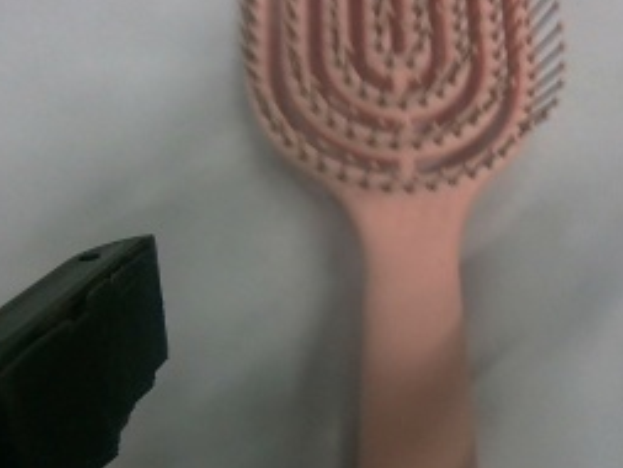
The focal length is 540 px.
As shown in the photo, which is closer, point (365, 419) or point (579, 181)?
point (365, 419)

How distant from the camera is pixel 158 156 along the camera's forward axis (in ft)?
0.456

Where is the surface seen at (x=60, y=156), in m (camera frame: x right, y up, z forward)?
(-0.062, 0.019, 0.140)

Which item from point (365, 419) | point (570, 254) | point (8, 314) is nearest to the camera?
point (8, 314)

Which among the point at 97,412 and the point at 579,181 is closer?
the point at 97,412

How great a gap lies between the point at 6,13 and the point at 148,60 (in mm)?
37

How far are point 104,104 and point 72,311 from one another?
0.084 m

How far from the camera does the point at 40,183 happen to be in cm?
14.0

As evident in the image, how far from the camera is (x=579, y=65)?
137 mm

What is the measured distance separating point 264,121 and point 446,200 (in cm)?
4.7

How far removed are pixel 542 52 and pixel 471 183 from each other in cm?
4.8

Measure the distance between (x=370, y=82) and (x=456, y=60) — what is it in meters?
0.022

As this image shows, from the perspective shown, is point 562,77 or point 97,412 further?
point 562,77

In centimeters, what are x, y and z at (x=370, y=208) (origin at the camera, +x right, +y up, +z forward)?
(1.4, 0.6, 12.0)

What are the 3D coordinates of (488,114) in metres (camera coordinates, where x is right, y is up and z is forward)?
(0.043, 0.029, 0.125)

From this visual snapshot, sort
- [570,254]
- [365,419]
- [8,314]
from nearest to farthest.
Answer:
[8,314], [365,419], [570,254]

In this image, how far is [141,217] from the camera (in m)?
0.138

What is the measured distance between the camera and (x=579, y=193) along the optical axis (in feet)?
0.441

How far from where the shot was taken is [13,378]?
60 millimetres

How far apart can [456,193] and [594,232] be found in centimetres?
4.5

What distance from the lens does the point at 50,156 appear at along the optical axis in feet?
0.459

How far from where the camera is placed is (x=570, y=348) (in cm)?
13.2

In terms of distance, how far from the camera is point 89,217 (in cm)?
13.9
